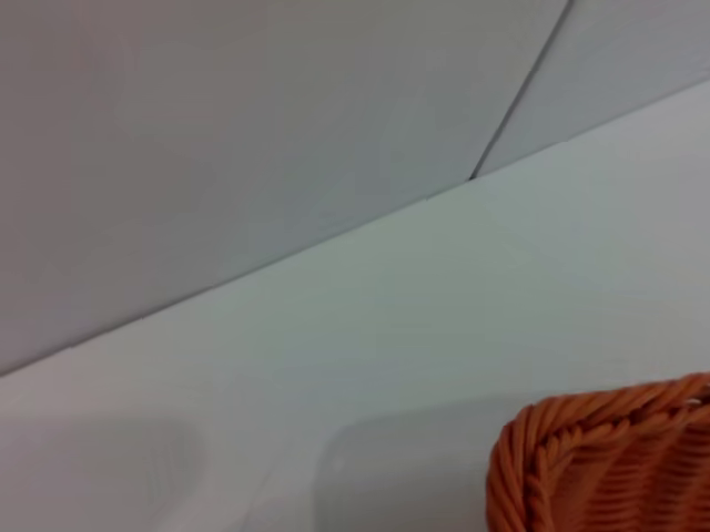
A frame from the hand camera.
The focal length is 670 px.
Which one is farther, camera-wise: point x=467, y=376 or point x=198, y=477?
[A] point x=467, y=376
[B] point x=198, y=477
A
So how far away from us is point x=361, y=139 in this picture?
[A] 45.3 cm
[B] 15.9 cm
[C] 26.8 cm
C
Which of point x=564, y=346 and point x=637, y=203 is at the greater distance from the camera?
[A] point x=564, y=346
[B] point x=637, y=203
B
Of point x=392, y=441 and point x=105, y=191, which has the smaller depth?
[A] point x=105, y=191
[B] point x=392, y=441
A
